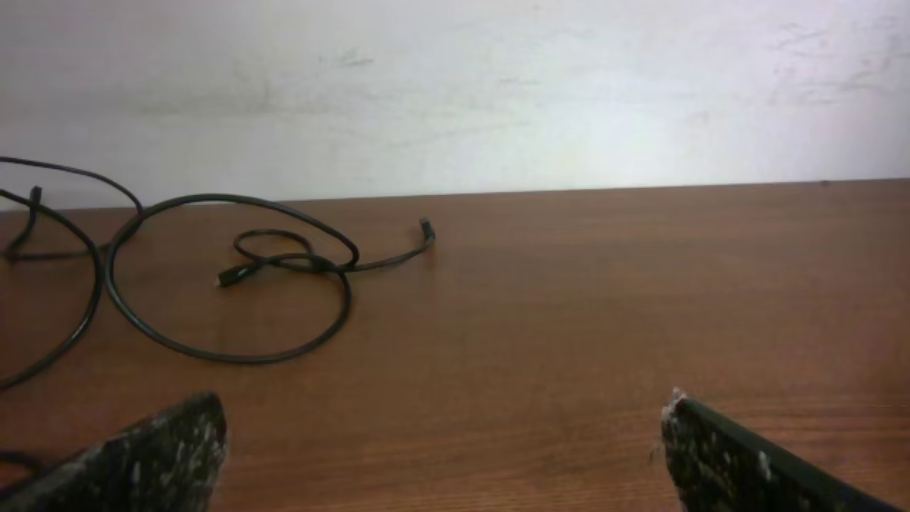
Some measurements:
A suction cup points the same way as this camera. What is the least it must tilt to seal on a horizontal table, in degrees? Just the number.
59
